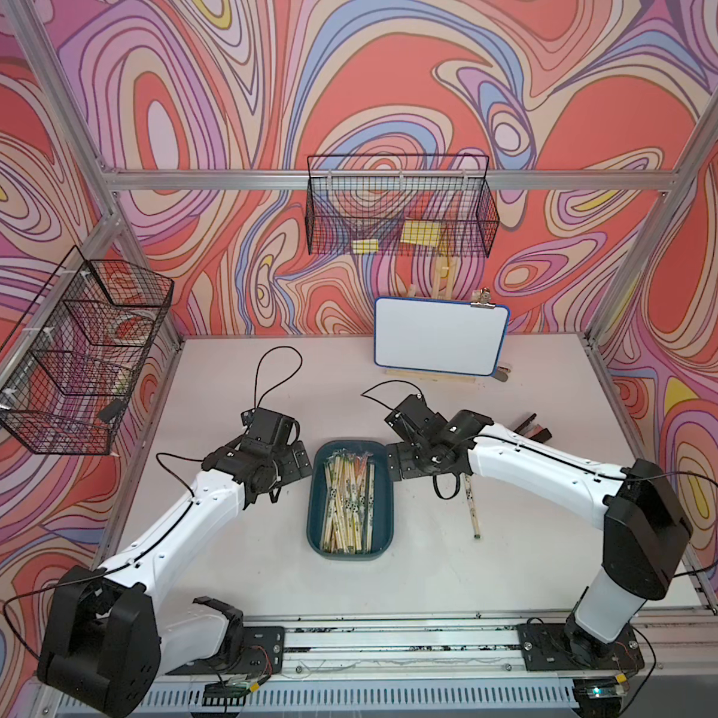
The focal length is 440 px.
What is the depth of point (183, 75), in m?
0.79
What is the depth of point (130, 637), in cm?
39.7
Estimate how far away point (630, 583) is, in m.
0.48
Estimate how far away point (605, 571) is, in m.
0.50
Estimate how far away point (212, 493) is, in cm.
54.1
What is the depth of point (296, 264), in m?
1.10
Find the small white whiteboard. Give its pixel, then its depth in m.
(448, 335), 0.999 m
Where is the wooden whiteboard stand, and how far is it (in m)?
(443, 279), 0.936 m
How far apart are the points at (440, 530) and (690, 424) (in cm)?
55.7
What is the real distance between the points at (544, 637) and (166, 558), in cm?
64.5
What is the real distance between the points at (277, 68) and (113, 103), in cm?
31.3
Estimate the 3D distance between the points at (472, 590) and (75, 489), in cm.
78.8
